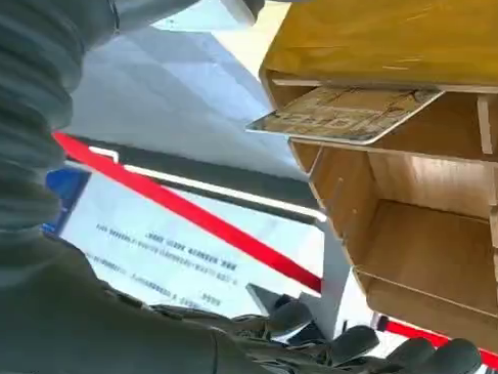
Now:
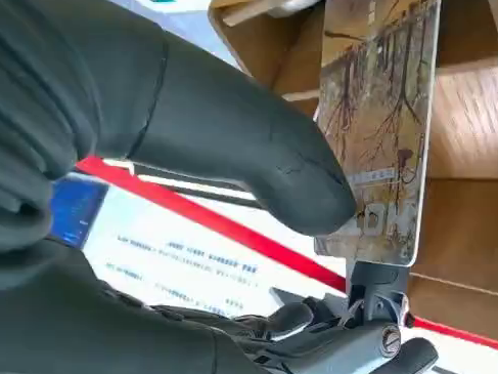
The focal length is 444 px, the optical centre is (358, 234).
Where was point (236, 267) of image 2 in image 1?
[216, 263]
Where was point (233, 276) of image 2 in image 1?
[212, 271]
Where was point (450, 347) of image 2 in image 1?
hidden
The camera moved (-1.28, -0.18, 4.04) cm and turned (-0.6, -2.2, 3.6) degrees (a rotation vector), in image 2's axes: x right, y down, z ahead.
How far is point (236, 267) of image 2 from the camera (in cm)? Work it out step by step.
In image 1: (216, 263)
Lens distortion: small
Without the rotation = (216, 263) rotated by (0.6, 2.2, -3.6) degrees = (237, 266)
Disparity in x = 237 − 236 = 1 px, too small to triangulate
Depth ≈ 357.7 cm
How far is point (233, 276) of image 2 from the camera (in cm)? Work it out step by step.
In image 1: (212, 271)
Lens distortion: small
Without the rotation = (212, 271) rotated by (0.6, 2.2, -3.6) degrees = (233, 274)
Disparity in y = 274 − 276 = -2 px, too small to triangulate
Depth ≈ 356.1 cm
